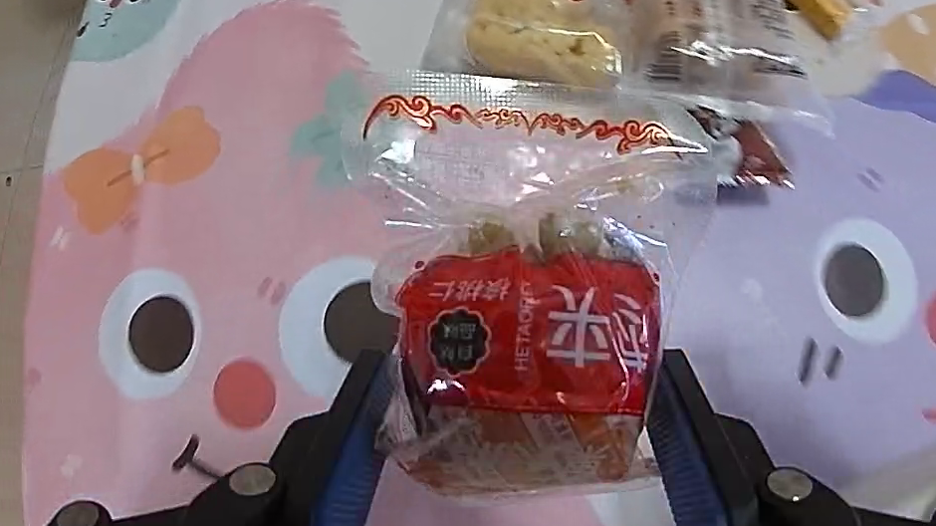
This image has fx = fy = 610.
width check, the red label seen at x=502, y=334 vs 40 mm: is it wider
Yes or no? No
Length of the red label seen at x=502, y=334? 43 mm
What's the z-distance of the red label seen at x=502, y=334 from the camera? 95 mm
